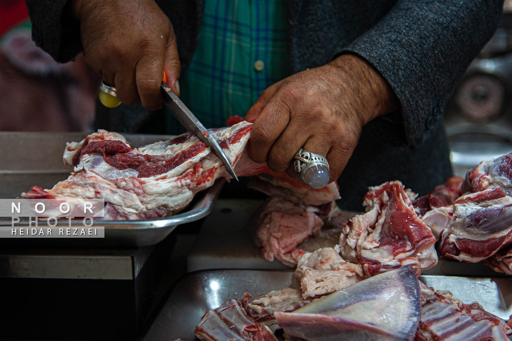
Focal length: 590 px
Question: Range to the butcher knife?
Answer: 71.5 centimetres

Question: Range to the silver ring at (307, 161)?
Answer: 70.4 centimetres

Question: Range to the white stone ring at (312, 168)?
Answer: 69.5 centimetres

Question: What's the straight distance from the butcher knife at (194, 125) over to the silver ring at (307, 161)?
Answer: 14.3 centimetres

